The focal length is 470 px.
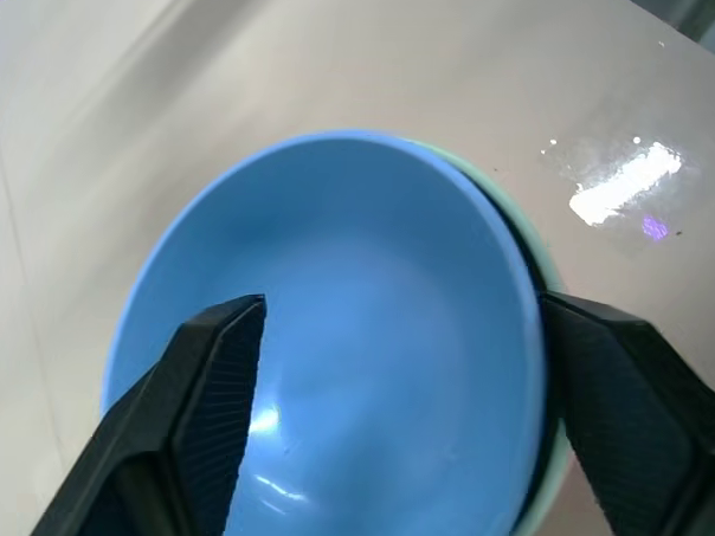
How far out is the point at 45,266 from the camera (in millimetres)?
372

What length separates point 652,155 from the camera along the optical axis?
0.18 m

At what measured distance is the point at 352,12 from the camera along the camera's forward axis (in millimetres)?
275

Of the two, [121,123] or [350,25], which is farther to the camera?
[121,123]

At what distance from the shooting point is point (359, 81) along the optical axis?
0.26m

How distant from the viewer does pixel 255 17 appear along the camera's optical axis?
0.32 metres

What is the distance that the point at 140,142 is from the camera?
346 mm

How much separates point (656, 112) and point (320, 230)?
0.15 m

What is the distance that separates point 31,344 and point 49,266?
0.204 feet

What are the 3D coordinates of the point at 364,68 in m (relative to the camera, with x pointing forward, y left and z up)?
(0.262, -0.004, 0.113)

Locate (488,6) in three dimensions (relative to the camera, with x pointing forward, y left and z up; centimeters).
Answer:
(23.3, -6.6, 13.2)

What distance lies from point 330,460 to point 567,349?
9.3 cm

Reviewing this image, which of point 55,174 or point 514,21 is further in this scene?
point 55,174

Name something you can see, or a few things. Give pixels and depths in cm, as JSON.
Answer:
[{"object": "worktop", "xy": [618, 181], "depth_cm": 18.6}]

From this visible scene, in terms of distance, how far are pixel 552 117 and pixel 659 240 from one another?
0.07m

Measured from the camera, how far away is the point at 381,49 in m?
0.26

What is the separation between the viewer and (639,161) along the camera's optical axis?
0.18 meters

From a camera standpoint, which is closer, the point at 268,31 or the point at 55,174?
the point at 268,31
